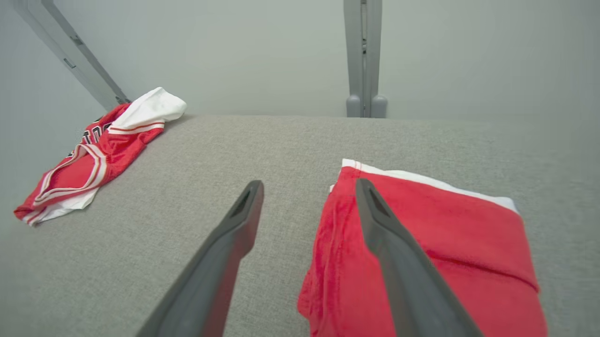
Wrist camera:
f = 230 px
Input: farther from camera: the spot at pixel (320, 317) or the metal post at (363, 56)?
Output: metal post at (363, 56)
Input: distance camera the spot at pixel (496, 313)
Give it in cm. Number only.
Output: 13.6
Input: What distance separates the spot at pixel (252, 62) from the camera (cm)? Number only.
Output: 66.0
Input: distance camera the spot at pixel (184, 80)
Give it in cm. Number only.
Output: 80.2
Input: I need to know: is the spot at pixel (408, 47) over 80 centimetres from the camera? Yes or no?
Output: No.
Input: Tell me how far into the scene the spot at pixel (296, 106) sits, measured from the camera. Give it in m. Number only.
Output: 0.722
